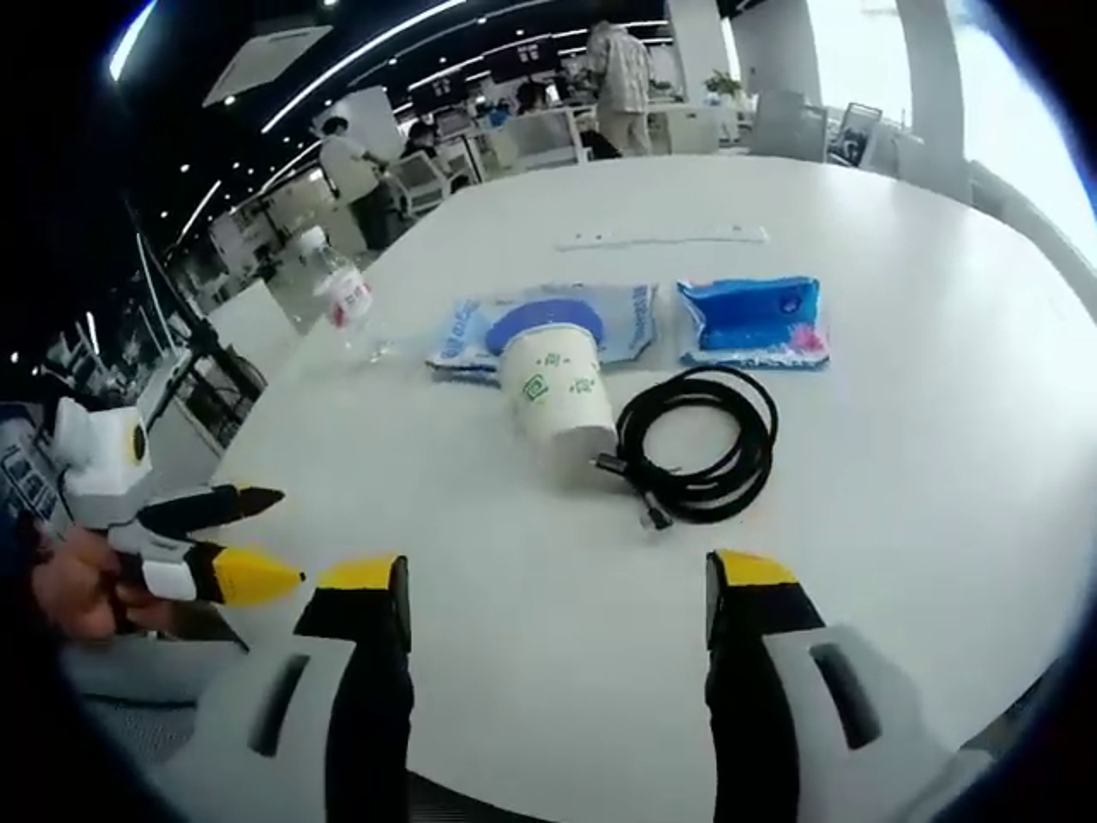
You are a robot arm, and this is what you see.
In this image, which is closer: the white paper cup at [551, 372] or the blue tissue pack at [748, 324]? white paper cup
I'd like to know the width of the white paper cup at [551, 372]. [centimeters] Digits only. 5.6
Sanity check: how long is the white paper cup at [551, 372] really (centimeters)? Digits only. 10.2
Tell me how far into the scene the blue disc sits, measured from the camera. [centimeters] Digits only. 33.3
